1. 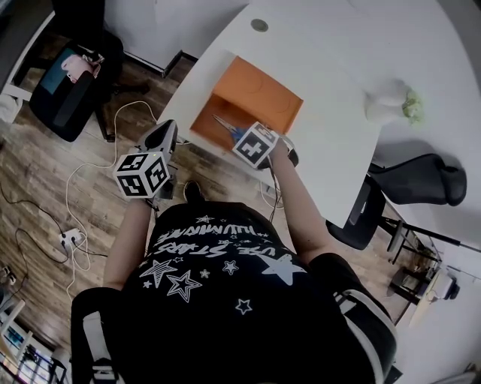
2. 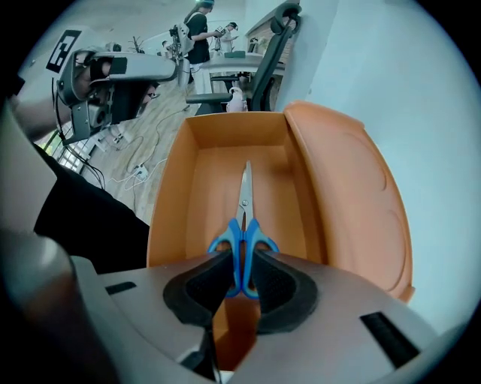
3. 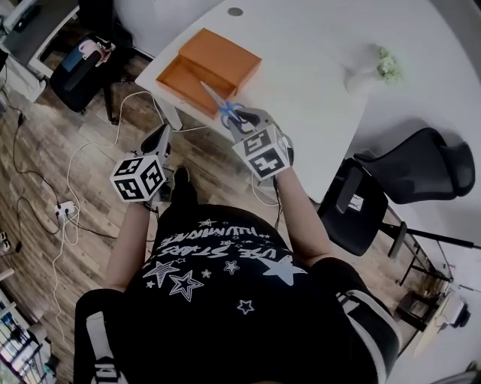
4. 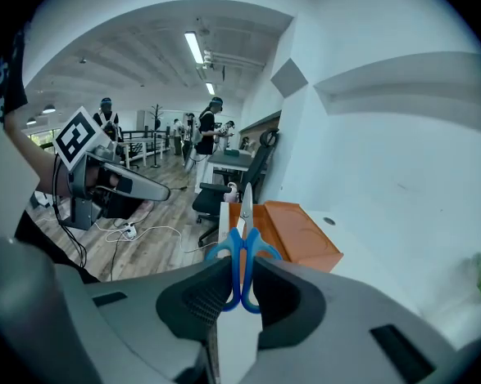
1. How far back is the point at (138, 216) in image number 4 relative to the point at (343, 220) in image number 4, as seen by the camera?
About 0.87 m further away.
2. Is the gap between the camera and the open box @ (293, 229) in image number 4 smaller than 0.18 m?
Nope.
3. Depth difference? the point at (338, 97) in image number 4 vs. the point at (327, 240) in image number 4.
By about 0.29 m.
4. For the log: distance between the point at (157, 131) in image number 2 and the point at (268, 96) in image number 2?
Looks like 1.79 m.
